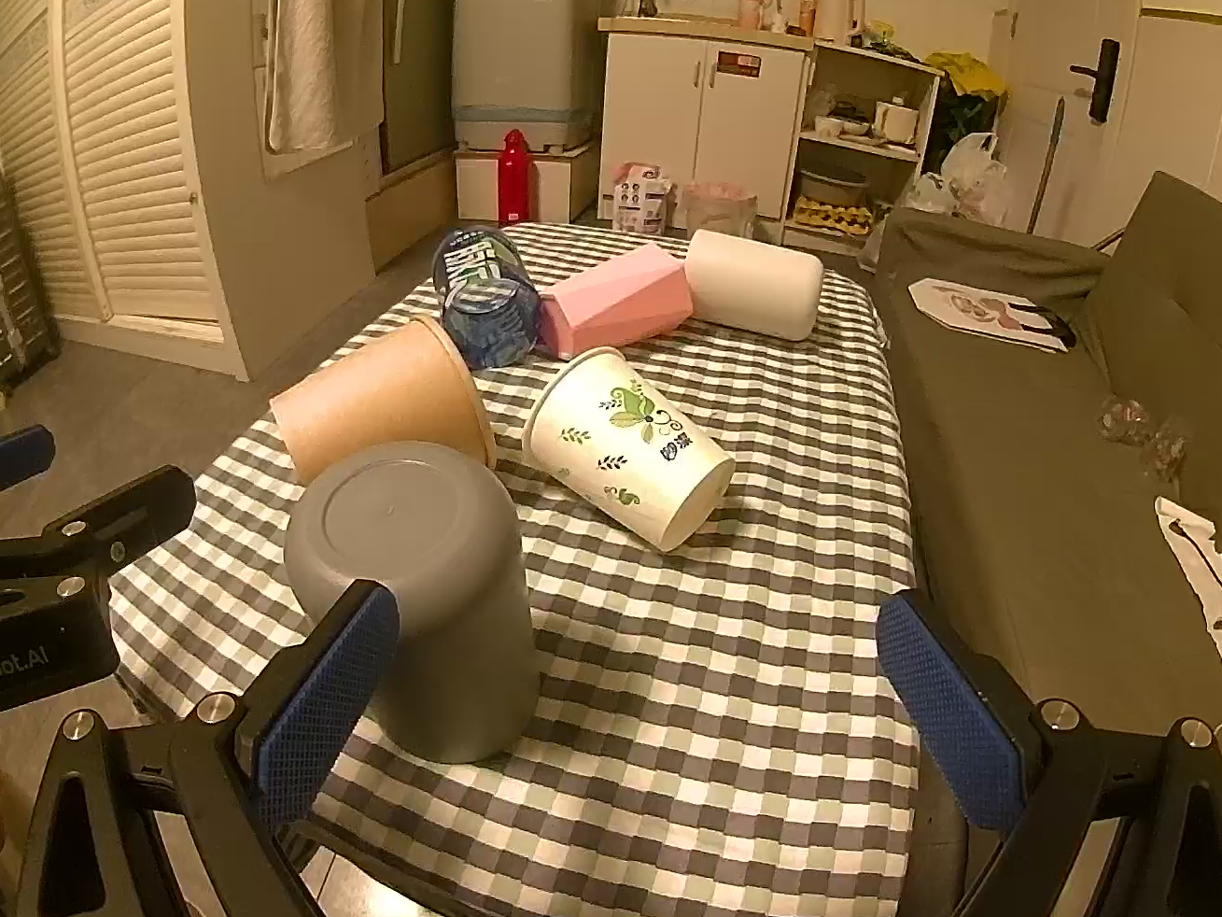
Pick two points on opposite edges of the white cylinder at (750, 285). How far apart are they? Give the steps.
Physical size ≈ 6.7 cm
Endpoints: (742, 328), (760, 242)
Size in pixels = sqrt((760 - 742)^2 + (328 - 242)^2) = 88 px
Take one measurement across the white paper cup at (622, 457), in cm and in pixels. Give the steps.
Physical size ≈ 5.8 cm
Endpoints: (587, 500), (669, 401)
Size in pixels = sqrt((669 - 587)^2 + (500 - 401)^2) = 129 px
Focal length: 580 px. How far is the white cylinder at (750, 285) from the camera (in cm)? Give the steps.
Distance = focal length * physical size / size in pixels = 580 * 6.7 / 88 = 44.2 cm
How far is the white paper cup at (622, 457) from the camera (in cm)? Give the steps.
Distance = focal length * physical size / size in pixels = 580 * 5.8 / 129 = 26.1 cm
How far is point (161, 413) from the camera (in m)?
1.052
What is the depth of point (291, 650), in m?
0.075
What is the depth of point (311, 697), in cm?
6.8
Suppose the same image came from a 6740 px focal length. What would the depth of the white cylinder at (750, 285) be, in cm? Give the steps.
Distance = focal length * physical size / size in pixels = 6740 * 6.7 / 88 = 513.2 cm
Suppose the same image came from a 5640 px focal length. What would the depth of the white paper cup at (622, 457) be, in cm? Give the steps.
Distance = focal length * physical size / size in pixels = 5640 * 5.8 / 129 = 253.6 cm
